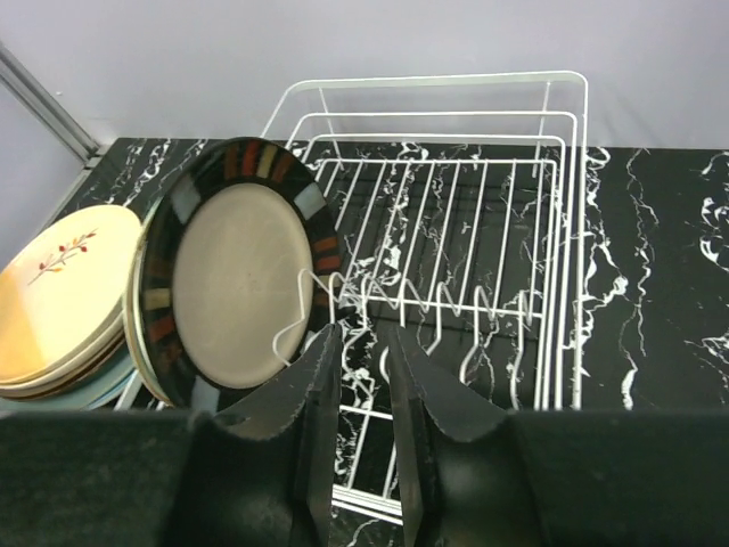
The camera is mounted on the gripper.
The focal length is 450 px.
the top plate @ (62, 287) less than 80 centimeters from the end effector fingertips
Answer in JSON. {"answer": true}
